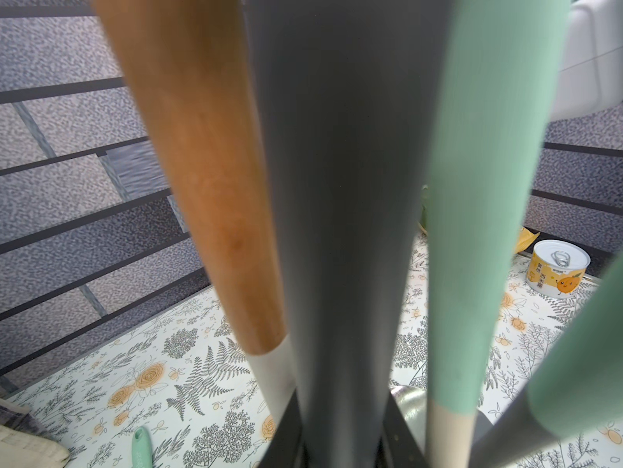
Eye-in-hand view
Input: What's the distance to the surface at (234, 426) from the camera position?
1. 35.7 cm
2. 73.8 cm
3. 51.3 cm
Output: 1
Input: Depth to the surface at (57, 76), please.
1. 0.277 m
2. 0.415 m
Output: 2
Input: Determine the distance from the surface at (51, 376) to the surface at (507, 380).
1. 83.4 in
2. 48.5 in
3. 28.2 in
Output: 3
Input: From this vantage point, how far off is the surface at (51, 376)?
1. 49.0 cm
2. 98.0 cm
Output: 1
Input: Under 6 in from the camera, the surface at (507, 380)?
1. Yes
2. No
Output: 2
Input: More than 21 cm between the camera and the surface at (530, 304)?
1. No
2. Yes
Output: 2
